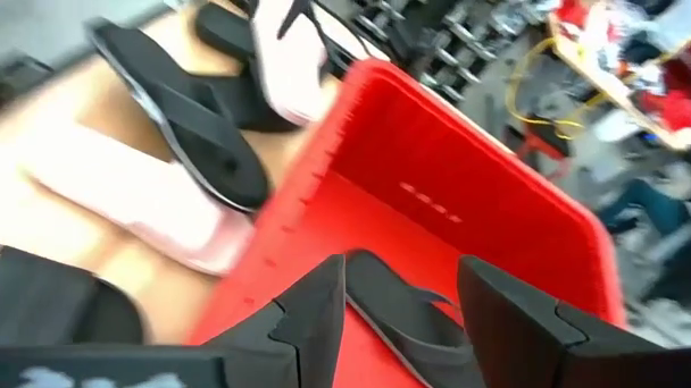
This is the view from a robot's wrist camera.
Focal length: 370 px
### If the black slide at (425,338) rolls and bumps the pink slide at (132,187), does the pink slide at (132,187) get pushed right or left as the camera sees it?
left

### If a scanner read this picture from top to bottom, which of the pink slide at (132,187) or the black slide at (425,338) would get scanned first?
the pink slide

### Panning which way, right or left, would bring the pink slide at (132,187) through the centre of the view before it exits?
left

